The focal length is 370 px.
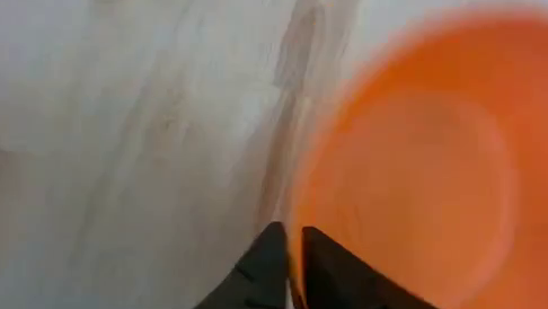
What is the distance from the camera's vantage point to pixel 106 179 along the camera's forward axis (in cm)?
12.0

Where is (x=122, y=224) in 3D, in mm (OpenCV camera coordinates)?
(-52, 24, 121)

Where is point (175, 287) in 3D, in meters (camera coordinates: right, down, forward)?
(-0.035, 0.047, 0.125)

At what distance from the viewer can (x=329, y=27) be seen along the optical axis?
0.443ft

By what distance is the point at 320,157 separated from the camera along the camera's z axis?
0.13 meters

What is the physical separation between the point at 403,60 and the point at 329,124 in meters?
0.03

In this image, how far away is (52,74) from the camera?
0.382 ft

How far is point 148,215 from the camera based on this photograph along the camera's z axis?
12.3 cm

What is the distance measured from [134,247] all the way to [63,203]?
2.7 centimetres

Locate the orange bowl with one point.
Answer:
(431, 185)

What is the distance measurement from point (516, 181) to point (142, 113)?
0.14 meters

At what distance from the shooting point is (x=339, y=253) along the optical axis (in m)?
0.08

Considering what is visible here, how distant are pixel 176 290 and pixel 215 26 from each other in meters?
0.09

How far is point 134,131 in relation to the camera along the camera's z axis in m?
0.12

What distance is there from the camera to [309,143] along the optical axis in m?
0.13
